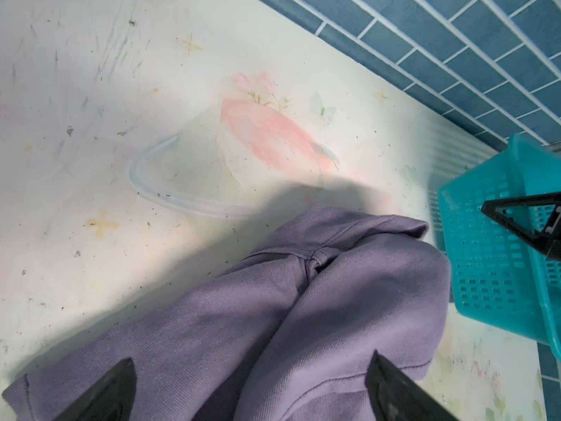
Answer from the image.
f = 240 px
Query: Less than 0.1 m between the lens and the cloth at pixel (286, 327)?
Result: No.
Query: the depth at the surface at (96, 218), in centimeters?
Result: 19.2 cm.
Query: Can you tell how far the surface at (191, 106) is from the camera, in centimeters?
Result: 25.7 cm.
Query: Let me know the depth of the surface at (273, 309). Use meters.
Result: 0.196 m.
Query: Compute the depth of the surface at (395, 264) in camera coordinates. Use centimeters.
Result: 21.0 cm.
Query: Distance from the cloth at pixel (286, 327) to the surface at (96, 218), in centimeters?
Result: 18.6 cm.
